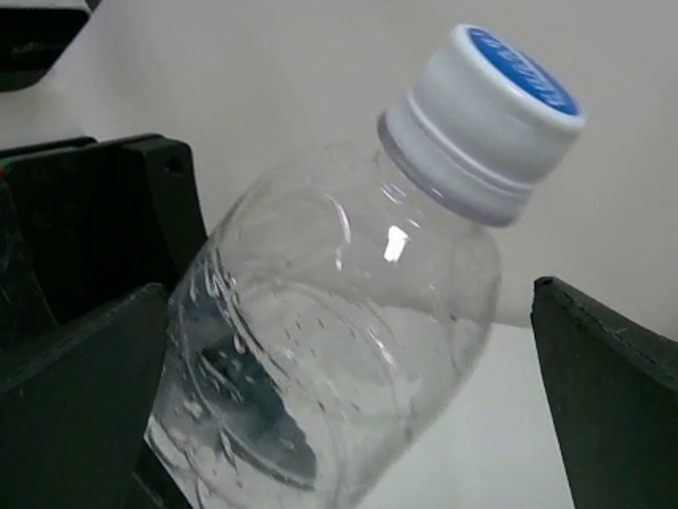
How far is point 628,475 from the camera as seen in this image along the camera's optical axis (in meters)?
0.094

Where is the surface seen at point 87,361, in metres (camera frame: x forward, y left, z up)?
(0.110, 0.043, -0.018)

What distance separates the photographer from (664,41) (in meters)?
0.666

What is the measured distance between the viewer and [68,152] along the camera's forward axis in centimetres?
19.9

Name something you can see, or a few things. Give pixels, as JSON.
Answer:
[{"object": "bottle", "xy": [323, 383]}]

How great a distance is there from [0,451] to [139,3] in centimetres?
68.7

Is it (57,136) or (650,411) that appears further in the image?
(57,136)

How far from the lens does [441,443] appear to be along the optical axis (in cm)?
65.0

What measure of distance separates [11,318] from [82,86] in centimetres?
64.0

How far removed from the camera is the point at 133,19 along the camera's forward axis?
688mm

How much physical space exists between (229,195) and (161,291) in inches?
25.99

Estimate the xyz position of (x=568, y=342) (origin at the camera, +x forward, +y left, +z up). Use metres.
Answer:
(0.121, -0.045, -0.017)

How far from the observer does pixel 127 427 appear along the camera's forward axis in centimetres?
12.7

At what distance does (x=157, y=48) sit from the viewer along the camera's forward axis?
0.703m

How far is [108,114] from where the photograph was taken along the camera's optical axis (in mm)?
747

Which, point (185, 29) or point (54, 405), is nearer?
point (54, 405)

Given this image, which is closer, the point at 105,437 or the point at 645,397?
the point at 645,397

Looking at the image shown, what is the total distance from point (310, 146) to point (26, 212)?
0.580 m
